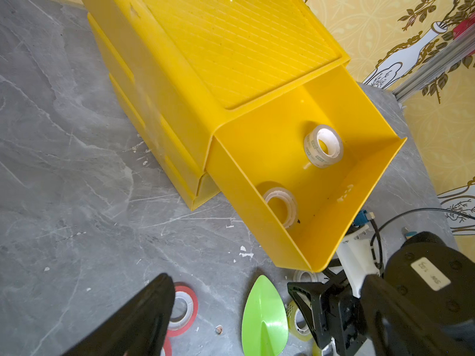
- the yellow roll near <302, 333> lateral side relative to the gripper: Right.
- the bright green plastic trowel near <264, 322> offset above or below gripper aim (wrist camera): 228 millimetres down.
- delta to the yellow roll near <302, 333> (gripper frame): 56 millimetres to the right, 246 millimetres down and 101 millimetres forward.
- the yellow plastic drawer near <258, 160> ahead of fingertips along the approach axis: 133 millimetres.
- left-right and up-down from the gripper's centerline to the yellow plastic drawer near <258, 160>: 6 millimetres to the left and 4 millimetres up.
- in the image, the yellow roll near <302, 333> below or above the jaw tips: Below.
